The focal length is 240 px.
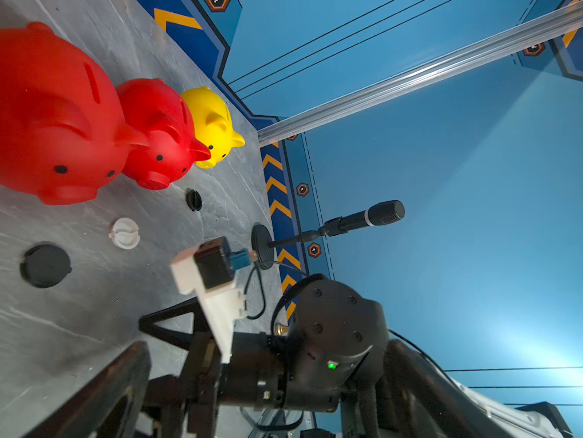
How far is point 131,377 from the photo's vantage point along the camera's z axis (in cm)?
7.6

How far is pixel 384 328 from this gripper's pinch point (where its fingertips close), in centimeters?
12.5

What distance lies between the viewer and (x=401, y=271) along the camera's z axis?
2.428 feet

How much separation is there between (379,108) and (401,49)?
161 mm

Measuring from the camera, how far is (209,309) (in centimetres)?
19.8

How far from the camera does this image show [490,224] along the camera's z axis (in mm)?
692

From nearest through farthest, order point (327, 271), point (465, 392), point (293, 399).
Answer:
point (293, 399), point (465, 392), point (327, 271)

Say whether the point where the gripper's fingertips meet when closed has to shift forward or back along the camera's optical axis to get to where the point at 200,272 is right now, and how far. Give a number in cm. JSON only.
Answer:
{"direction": "forward", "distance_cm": 9.8}

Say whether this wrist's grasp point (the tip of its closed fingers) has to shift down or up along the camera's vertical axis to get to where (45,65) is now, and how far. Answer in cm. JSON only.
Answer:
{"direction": "up", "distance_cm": 14.5}

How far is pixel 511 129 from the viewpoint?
701 mm

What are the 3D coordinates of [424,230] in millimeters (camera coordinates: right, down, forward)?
(371, 30, 734)

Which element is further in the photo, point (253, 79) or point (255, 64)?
point (253, 79)

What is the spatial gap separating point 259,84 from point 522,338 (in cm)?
89.2

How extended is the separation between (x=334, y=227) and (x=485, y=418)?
550mm

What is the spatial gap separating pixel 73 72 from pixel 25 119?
0.047 metres

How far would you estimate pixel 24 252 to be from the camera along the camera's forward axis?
0.614ft

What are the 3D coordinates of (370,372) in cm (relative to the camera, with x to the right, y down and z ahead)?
(5.8, 10.8, 19.3)

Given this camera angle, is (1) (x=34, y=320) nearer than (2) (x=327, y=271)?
Yes

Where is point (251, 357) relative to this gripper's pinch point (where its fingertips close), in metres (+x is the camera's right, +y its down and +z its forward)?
(-0.027, 0.065, 0.121)

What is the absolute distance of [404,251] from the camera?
74.4 centimetres

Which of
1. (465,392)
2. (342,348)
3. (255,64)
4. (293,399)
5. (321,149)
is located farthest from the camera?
(321,149)

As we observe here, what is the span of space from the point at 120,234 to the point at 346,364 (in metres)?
0.266

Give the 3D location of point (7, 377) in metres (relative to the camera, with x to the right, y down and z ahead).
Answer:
(-0.213, 0.111, 0.165)

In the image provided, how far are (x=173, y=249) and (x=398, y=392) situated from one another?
34.0 cm

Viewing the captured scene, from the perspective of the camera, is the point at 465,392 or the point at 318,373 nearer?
the point at 318,373

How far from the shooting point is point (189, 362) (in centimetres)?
18.7

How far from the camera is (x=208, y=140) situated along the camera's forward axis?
36.5cm
